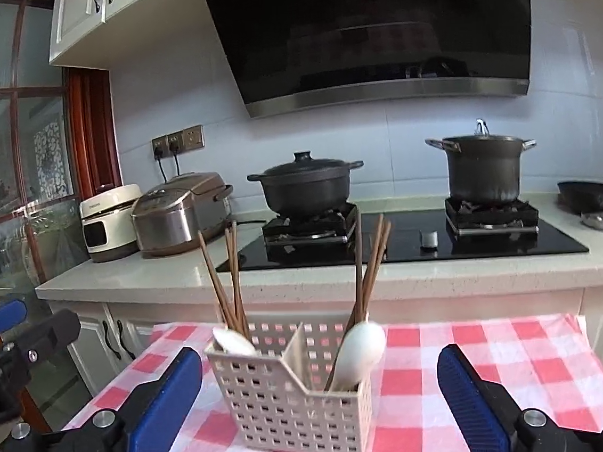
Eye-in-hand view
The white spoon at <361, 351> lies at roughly 272 mm from the camera.
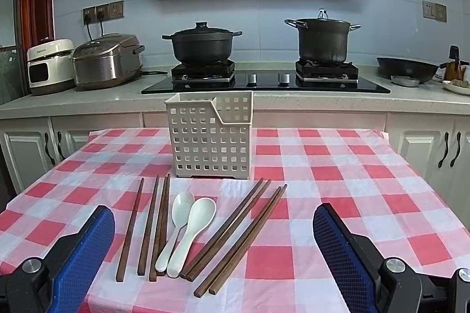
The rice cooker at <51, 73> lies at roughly 1060 mm from the camera.
